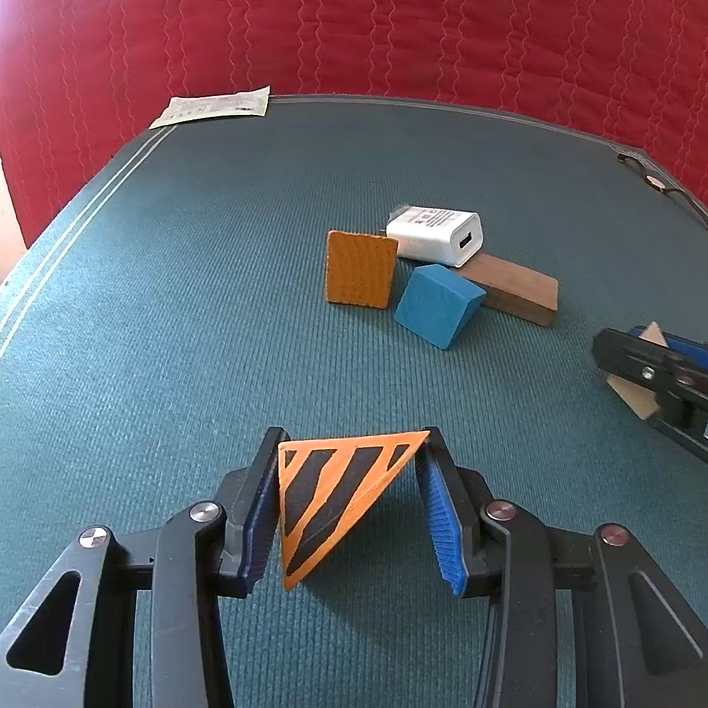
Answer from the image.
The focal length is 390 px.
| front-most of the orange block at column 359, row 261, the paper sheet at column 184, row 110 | orange block |
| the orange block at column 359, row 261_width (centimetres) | 3 |
